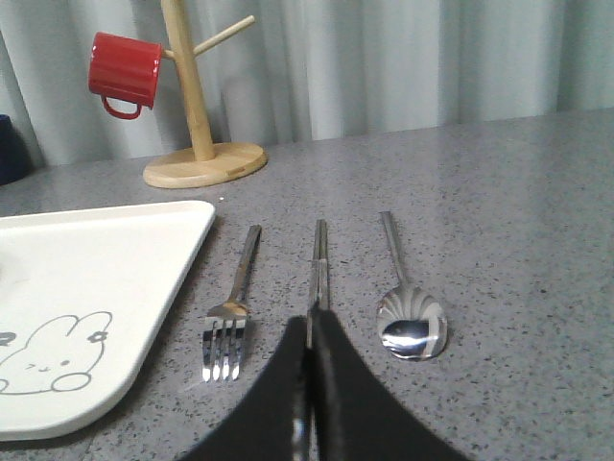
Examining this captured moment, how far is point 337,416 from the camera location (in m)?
0.07

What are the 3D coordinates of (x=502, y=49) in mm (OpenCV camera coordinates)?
(255, -219, 614)

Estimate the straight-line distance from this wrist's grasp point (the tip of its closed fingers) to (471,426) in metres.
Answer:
0.12

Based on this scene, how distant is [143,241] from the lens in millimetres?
404

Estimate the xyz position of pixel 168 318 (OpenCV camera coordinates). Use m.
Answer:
(-0.085, 0.062, 0.298)

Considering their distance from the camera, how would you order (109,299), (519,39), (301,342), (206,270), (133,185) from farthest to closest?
(519,39)
(133,185)
(206,270)
(109,299)
(301,342)

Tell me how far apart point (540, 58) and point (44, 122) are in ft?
2.19

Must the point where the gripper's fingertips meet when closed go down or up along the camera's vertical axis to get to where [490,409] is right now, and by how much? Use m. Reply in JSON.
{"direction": "down", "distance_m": 0.050}

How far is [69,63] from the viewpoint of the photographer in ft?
2.11

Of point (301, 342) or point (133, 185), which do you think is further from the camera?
point (133, 185)

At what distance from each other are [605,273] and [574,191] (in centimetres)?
13.5

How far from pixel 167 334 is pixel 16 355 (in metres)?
0.09

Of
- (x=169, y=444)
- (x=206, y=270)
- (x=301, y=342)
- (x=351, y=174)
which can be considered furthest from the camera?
(x=351, y=174)

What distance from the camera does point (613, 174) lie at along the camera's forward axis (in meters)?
0.43

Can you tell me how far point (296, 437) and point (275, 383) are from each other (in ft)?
0.05

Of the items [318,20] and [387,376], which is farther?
[318,20]

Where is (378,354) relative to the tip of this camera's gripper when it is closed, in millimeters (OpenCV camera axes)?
(36, 38, 130)

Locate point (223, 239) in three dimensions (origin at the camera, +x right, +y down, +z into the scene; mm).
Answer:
(-68, 17, 395)

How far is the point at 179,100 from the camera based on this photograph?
657 millimetres

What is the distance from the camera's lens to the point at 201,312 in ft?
0.98

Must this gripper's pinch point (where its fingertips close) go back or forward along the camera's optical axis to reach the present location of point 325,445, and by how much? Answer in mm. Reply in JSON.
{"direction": "back", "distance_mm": 35}

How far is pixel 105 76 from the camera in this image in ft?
1.62

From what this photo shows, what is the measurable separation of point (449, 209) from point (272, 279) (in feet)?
0.55

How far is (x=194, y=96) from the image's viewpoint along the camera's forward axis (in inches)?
21.58

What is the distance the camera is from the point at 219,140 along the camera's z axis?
67.2 centimetres

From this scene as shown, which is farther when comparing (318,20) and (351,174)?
(318,20)

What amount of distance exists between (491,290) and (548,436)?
0.11 meters
